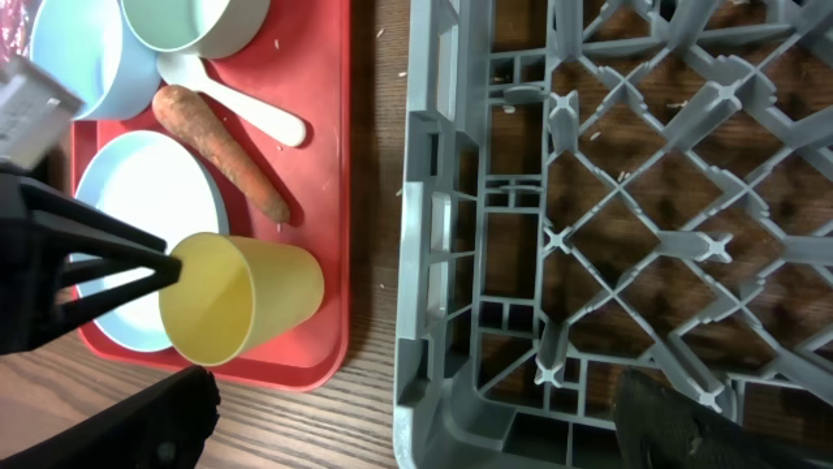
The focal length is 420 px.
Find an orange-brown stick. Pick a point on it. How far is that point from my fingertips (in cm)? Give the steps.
Where the fingertips would meet: at (411, 388), depth: about 9.5 cm
Orange-brown stick: at (184, 112), depth: about 31.2 cm
Ahead = object depth - fingertip depth = 31.2 - 9.5 = 21.7 cm
Right of the fingertips: about -17.0 cm
Down from the fingertips: about -12.5 cm
Distance = sqrt(ahead^2 + right^2 + down^2) = sqrt(21.7^2 + (-17.0)^2 + (-12.5)^2) = 30.3 cm
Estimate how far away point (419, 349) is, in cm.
19.2
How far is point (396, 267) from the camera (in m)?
0.287
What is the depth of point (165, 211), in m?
0.362
